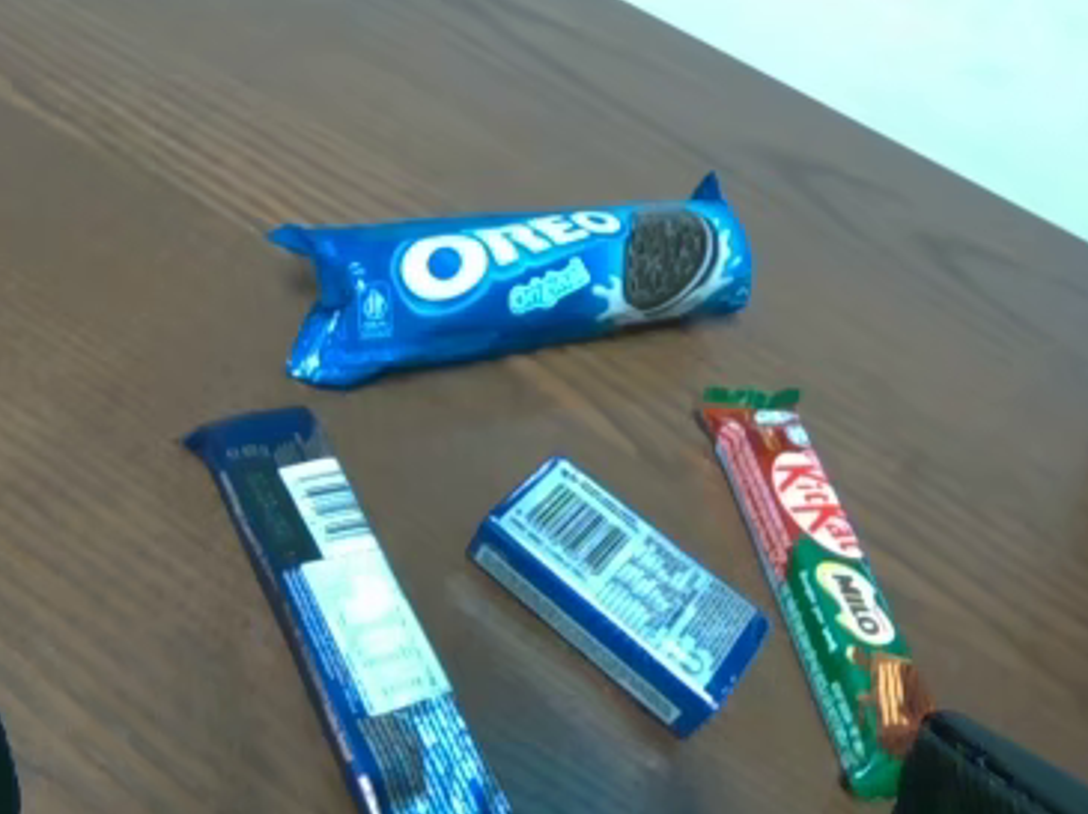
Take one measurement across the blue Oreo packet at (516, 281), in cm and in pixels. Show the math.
True span ≈ 4.3 cm
Endpoints: (508, 213), (524, 346)
Span in pixels = √((524 − 508)² + (346 − 213)²) = 134 px
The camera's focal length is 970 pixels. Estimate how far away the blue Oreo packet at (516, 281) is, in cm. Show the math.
Distance = focal length × true span ÷ span in pixels = 970 × 4.3 ÷ 134 = 31.1 cm
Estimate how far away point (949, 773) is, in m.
0.09
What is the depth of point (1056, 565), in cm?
35.1
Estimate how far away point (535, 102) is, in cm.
46.3
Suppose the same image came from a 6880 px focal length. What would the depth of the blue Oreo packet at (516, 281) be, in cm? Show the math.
Distance = focal length × true span ÷ span in pixels = 6880 × 4.3 ÷ 134 = 220.8 cm
